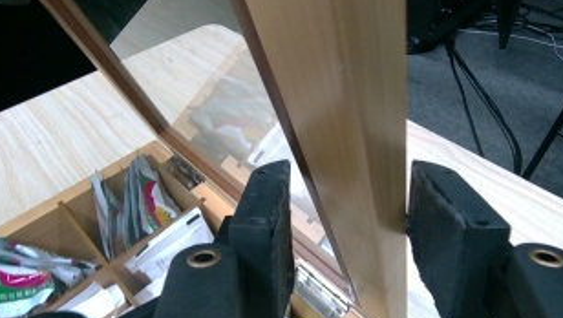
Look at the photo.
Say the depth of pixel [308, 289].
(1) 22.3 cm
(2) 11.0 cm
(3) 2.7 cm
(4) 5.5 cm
1
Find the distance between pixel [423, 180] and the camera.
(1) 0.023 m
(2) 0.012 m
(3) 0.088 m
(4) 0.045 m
3
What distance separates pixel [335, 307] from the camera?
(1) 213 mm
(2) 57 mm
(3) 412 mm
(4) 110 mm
1
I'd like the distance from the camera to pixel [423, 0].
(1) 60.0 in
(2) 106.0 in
1
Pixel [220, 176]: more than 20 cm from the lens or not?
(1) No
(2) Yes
2
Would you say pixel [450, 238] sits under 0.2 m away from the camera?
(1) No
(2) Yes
2
